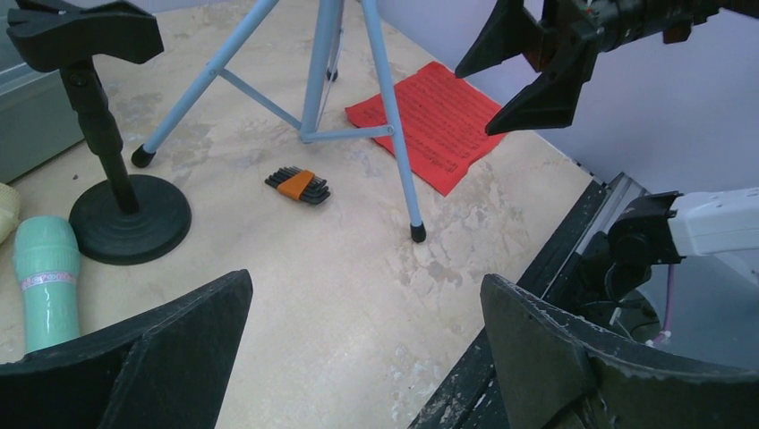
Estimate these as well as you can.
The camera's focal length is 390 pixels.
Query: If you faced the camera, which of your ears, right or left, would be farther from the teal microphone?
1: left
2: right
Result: 1
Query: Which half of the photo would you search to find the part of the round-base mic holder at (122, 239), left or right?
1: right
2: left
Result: 2
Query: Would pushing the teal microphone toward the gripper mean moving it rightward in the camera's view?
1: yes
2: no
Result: 1
